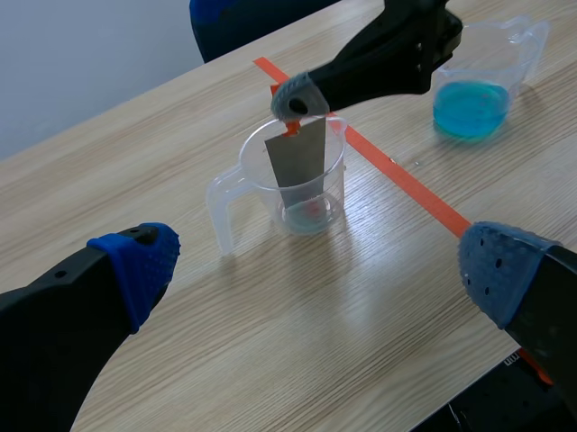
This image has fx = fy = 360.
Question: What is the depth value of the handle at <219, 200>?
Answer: Approximately 32.6 centimeters.

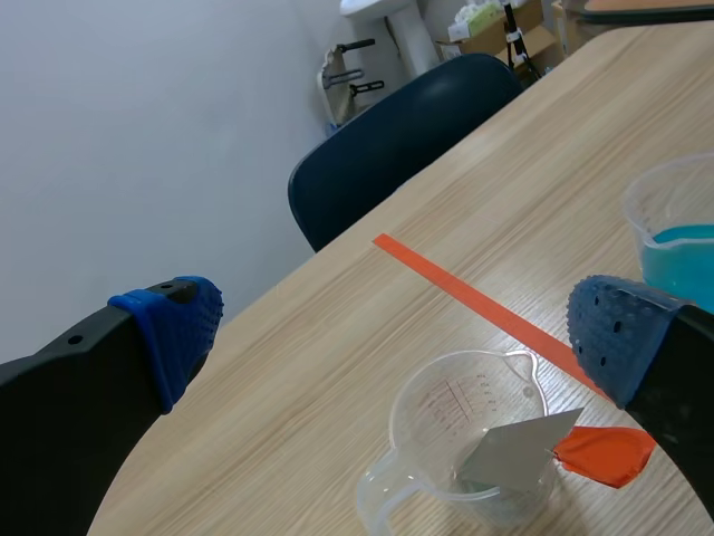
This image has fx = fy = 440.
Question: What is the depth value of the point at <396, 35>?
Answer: Approximately 227.0 centimeters.

